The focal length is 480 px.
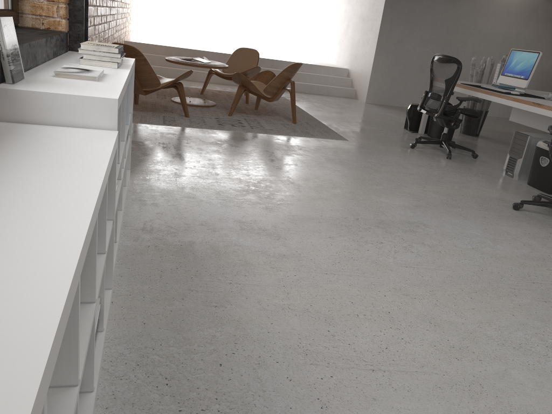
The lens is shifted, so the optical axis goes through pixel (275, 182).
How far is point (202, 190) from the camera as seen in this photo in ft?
10.7

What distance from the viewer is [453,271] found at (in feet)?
8.49

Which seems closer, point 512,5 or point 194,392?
point 194,392

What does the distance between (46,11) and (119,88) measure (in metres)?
1.35

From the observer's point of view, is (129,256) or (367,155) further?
(367,155)

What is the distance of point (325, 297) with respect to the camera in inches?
84.9

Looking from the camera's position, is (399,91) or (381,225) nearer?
(381,225)

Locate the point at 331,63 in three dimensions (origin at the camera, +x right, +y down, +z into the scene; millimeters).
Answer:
(1258, -2720, 10868)

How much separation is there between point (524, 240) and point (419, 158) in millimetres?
2048

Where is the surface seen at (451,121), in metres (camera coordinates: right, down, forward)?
(2.00, -0.71, 5.46)

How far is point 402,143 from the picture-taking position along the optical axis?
5806 mm

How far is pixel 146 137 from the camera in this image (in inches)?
174

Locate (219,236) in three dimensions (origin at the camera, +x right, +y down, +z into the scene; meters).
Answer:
(-0.31, 0.29, 2.61)

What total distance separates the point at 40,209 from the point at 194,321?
3.22 feet

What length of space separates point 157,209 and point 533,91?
5662mm

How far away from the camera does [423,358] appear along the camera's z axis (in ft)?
6.00

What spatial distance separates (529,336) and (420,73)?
771 cm

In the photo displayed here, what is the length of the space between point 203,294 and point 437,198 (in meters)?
2.44

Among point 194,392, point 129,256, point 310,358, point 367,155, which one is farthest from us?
point 367,155

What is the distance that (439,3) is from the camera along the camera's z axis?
8719 millimetres

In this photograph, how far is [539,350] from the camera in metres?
1.99

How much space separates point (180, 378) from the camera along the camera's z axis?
156cm

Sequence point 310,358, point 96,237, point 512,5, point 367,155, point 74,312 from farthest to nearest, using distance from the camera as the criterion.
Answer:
point 512,5, point 367,155, point 310,358, point 96,237, point 74,312
